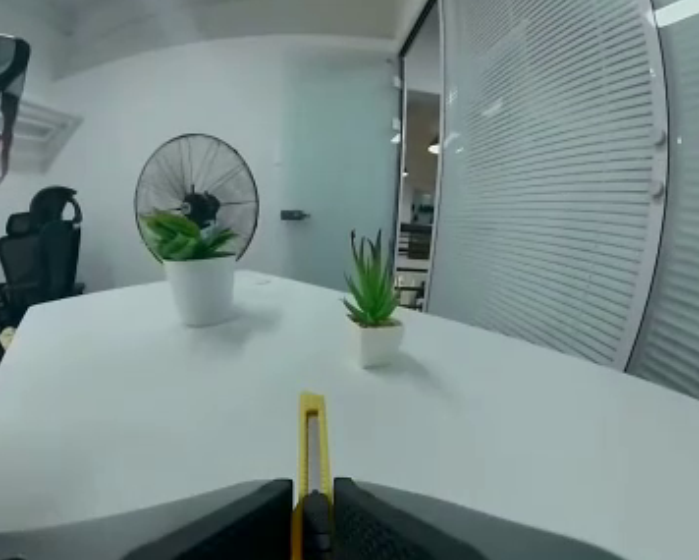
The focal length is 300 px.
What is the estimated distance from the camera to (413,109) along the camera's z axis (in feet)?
7.50

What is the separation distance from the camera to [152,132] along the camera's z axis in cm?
205.2

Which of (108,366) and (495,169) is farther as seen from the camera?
(495,169)

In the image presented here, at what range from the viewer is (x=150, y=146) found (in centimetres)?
206.9

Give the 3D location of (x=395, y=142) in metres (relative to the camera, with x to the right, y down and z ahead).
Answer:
(0.363, -1.068, 2.262)

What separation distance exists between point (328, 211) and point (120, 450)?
226.2 centimetres

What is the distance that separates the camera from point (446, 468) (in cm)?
16.4

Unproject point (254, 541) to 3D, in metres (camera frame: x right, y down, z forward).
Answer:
(-0.027, 0.077, 0.064)

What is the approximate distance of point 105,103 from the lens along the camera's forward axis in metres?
1.95

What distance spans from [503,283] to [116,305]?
107.8cm

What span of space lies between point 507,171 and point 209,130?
2136mm

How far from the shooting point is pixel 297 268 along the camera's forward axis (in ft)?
7.79

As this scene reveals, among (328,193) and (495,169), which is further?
(328,193)

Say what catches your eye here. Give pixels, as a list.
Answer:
- utility knife (309,445)

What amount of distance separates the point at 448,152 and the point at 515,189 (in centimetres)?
57.4

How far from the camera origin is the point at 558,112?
27.10 inches

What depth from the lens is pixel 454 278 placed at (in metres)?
1.30

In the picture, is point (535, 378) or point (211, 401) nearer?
point (211, 401)
